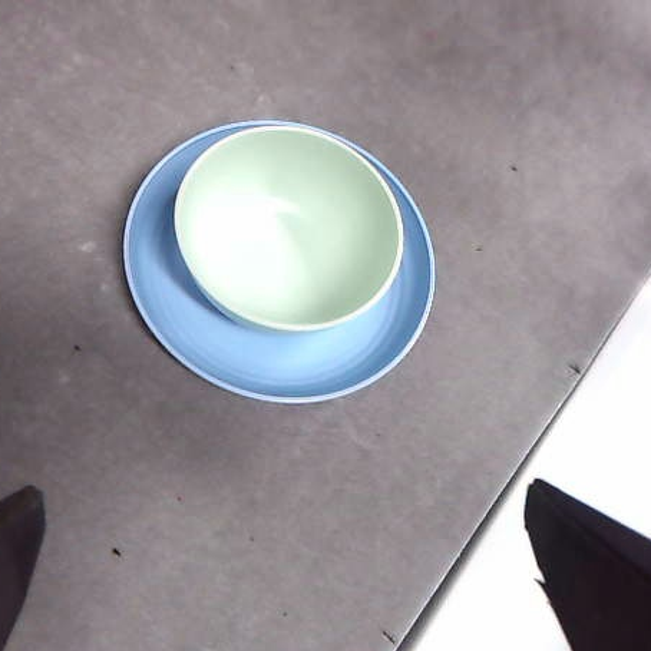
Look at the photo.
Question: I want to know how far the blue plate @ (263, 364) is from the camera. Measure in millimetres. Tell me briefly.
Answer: The estimated depth of the blue plate @ (263, 364) from the camera is 408 millimetres.

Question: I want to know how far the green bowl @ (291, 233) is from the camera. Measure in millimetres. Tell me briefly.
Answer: The estimated depth of the green bowl @ (291, 233) from the camera is 442 millimetres.

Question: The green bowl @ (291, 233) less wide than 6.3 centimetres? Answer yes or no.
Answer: no

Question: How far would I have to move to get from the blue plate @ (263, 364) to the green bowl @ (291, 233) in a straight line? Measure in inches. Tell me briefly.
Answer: The blue plate @ (263, 364) and the green bowl @ (291, 233) sit about 3.8 inches from each other.

